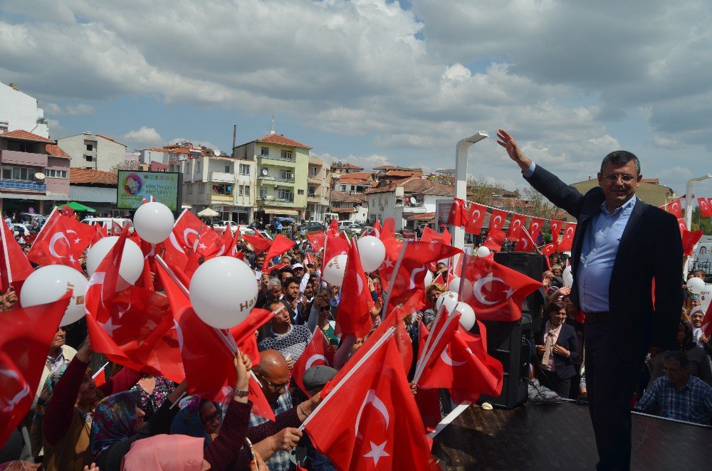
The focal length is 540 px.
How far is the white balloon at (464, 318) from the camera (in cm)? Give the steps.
Endpoints: (459, 301), (469, 330)
Real span ~ 27.4 cm
Span in pixels = sqrt((469 - 459)**2 + (330 - 301)**2) = 31 px
Depth = focal length * real span / span in pixels = 540 * 27.4 / 31 = 477.3 cm
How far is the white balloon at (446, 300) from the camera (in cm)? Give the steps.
Endpoints: (436, 302), (457, 302)
Real span ~ 21.6 cm
Span in pixels = 457 - 436 = 21 px
Depth = focal length * real span / span in pixels = 540 * 21.6 / 21 = 555.4 cm
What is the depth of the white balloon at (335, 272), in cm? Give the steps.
Endpoints: (342, 253), (334, 286)
Real span ~ 38.1 cm
Span in pixels = sqrt((342 - 334)**2 + (286 - 253)**2) = 34 px
Depth = focal length * real span / span in pixels = 540 * 38.1 / 34 = 605.1 cm
